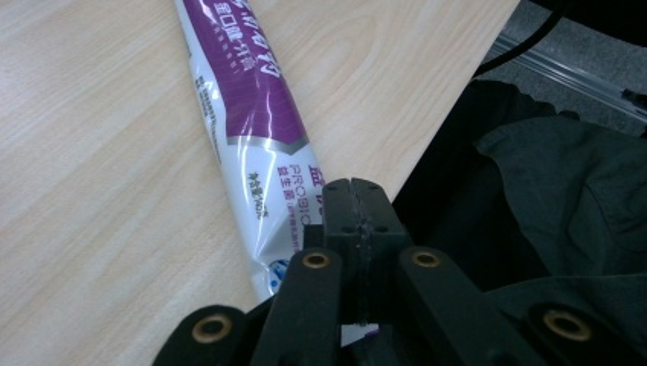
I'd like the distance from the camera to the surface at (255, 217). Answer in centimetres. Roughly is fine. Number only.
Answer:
11
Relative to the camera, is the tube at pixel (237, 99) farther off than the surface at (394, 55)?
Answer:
no
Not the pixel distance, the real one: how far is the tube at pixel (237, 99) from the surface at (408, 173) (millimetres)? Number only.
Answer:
74
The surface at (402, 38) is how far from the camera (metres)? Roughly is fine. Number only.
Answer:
0.17
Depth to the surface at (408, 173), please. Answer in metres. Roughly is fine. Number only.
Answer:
0.14
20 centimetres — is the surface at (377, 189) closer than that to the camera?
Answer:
yes
